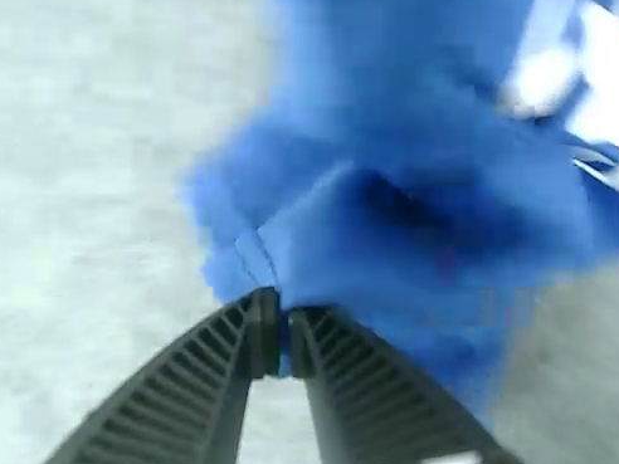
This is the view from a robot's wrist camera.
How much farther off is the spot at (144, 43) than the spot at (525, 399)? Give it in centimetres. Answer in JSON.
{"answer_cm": 5.3}

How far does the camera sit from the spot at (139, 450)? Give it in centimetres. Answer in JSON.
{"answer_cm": 8.4}

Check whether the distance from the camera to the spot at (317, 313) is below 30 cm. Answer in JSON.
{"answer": true}

